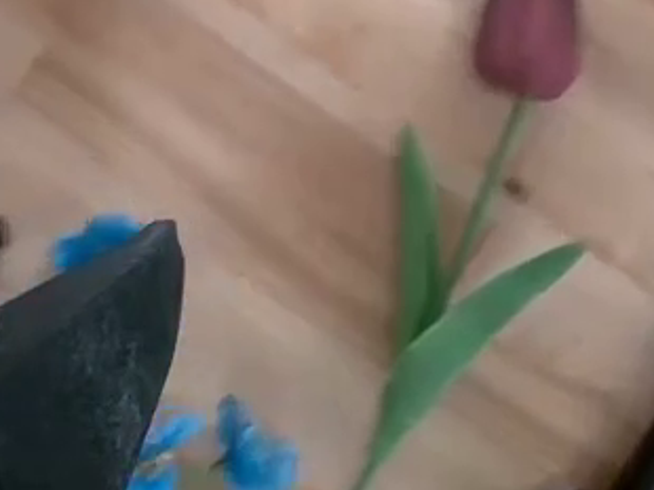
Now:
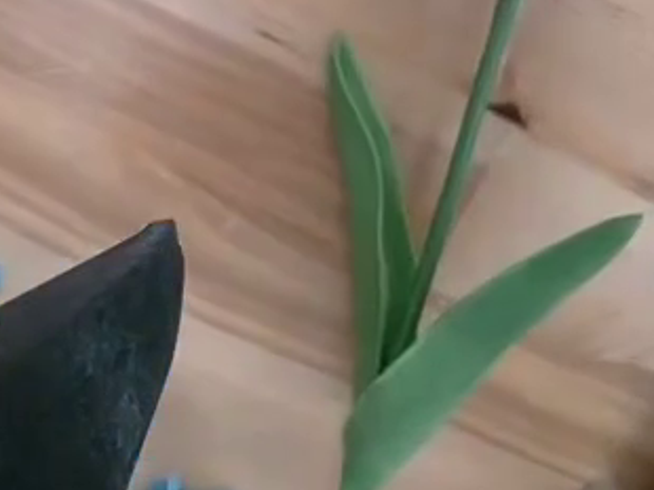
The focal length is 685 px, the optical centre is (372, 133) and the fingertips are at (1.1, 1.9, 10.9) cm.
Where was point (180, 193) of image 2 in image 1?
[291, 215]
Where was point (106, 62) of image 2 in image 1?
[262, 125]
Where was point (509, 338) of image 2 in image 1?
[503, 321]
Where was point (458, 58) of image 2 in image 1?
[483, 148]
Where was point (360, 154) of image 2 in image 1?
[413, 199]
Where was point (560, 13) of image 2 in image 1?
[553, 130]
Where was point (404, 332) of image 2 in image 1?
[431, 320]
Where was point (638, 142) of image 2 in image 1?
[598, 218]
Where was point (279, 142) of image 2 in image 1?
[361, 188]
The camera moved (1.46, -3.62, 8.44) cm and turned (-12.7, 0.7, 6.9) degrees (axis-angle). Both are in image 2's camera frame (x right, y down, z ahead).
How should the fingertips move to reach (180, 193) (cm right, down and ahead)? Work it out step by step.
Match in image 1: (291, 215)
Lens distortion: small
With the camera's turn undone = (291, 215) rotated by (12.7, -0.7, -6.9) degrees = (284, 73)
Disparity in y = 73 - 193 = -120 px
Pixels from centre = 73 - 133 = -60 px
Depth = (focal length * move down - pixels from centre * move ahead) / disparity = (685 * (-3.62) - (-60) * 8.44) / (-120) = (-2479.7 - (-506.4)) / (-120) = -1973.3 / (-120) = 16.4 cm
Right of the camera = (x - centre x) * depth / focal length = (180 - 372) * 16.4 / 685 = -4.6 cm
Down from the camera = (y - centre y) * depth / focal length = (193 - 133) * 16.4 / 685 = 1.4 cm
Offset = (right, down, depth) - fingertips = (-4.6, 1.4, 16.4) - (1.1, 1.9, 10.9) = (-5.7, -0.5, 5.5) cm
If I closed now, would that point be between the fingertips? no
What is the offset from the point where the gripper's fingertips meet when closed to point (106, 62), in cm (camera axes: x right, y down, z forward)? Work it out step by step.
Match in image 1: (262, 125)
Lens distortion: small
With the camera's turn undone = (262, 125) rotated by (12.7, -0.7, -6.9) degrees = (241, -15)
Disparity in x = 241 - 106 = 135 px
Pixels from centre = 241 - 372 = -131 px
Depth = (focal length * move right - pixels from centre * move ahead) / disparity = (685 * 1.46 - (-131) * 8.44) / 135 = (1000.1 - (-1105.64)) / 135 = 2105.74 / 135 = 15.6 cm
Right of the camera = (x - centre x) * depth / focal length = (106 - 372) * 15.6 / 685 = -6.1 cm
Down from the camera = (y - centre y) * depth / focal length = (62 - 133) * 15.6 / 685 = -1.6 cm
Offset = (right, down, depth) - fingertips = (-6.1, -1.6, 15.6) - (1.1, 1.9, 10.9) = (-7.2, -3.5, 4.7) cm
If I closed now, would that point be between the fingertips? no
